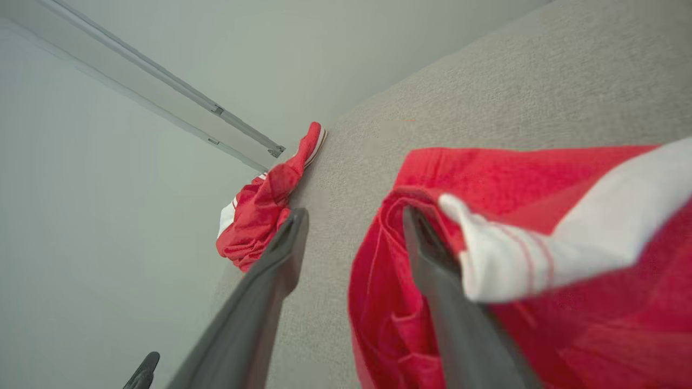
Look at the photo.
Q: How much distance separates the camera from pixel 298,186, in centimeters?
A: 41.0 centimeters
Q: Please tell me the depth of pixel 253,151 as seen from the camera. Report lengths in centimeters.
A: 90.1 centimeters
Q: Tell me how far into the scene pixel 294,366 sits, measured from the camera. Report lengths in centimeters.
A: 23.5 centimeters
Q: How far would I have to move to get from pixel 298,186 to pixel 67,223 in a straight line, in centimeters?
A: 55.2 centimeters
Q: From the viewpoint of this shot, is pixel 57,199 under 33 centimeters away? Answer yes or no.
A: no
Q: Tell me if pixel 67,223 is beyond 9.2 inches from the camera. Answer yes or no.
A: yes
